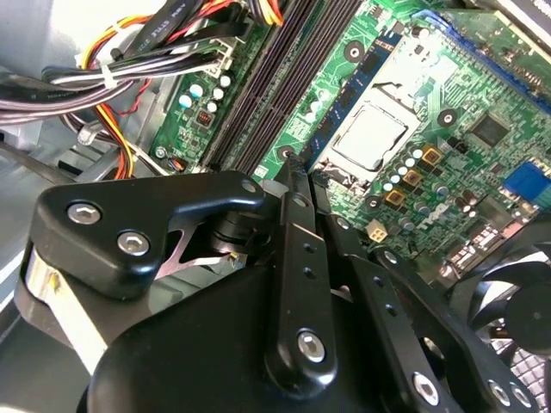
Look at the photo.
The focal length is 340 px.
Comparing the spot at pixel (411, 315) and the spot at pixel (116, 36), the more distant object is the spot at pixel (116, 36).
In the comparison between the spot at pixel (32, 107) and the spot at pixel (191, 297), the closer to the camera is the spot at pixel (191, 297).
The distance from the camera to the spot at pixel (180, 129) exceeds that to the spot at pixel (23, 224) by 0.081m.
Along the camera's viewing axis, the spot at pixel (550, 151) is 0.224m out.
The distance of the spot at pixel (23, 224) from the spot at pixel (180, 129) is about 0.109m.
